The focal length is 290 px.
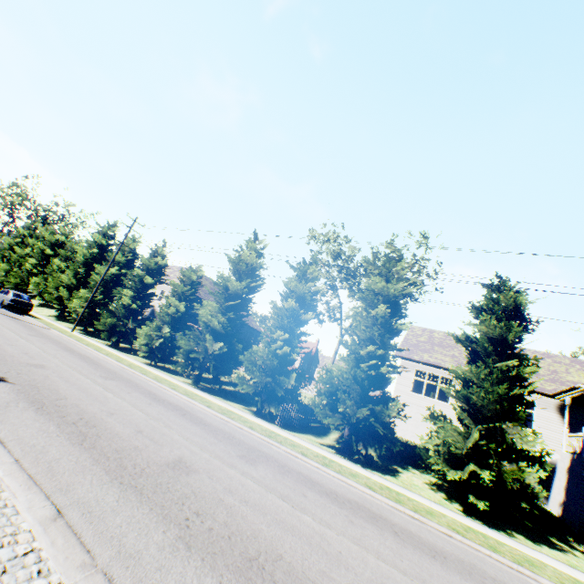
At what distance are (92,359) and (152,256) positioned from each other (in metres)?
13.0

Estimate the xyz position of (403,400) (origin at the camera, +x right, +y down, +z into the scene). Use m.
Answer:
(8.94, 8.65, 23.36)

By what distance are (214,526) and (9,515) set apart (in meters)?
2.72

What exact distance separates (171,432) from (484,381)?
12554 millimetres

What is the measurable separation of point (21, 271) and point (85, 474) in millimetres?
48983

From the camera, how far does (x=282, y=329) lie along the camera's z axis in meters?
18.7

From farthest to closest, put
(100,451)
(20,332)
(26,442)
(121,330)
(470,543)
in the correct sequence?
1. (121,330)
2. (20,332)
3. (470,543)
4. (100,451)
5. (26,442)

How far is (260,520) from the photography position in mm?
5461

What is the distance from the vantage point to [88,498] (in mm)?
4293

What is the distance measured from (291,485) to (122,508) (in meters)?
4.77

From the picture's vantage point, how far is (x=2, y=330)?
14859 mm

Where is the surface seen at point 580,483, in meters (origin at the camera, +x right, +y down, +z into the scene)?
(14.12, 9.34, 14.27)

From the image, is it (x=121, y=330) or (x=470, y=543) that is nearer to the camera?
(x=470, y=543)

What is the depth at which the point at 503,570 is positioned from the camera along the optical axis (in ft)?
24.3

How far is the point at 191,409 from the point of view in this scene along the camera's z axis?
12.8m

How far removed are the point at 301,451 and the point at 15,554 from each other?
10213 millimetres

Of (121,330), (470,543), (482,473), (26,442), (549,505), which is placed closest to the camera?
(26,442)

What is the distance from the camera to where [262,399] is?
17891mm

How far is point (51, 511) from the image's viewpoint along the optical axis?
3.77 m

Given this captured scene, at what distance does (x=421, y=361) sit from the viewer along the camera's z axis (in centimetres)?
2377

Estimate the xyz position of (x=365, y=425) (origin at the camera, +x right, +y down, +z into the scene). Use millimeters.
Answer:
(3827, 6964, 15211)

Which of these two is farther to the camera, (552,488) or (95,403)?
(552,488)

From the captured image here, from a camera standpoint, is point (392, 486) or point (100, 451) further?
point (392, 486)
